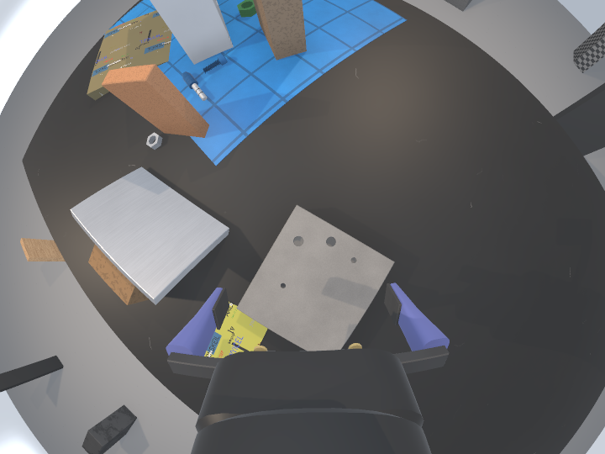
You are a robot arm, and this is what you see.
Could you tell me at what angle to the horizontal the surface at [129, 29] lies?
8°
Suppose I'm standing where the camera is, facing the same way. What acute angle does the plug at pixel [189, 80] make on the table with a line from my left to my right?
52°
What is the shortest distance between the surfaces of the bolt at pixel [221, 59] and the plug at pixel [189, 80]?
0.013 meters
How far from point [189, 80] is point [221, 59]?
0.044 meters
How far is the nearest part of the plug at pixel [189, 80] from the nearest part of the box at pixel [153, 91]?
0.027 meters
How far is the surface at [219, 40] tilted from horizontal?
90°
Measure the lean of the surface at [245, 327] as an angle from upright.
90°
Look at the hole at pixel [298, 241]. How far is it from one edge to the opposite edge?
0.008 meters
